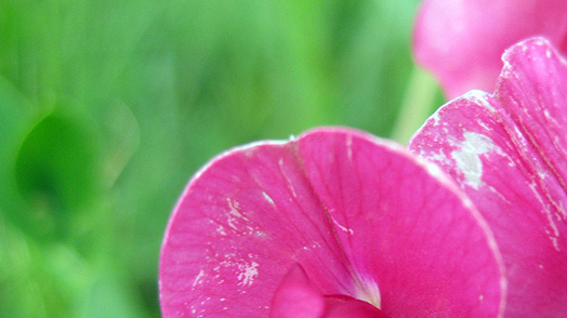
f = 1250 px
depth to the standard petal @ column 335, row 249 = 0.07 m.
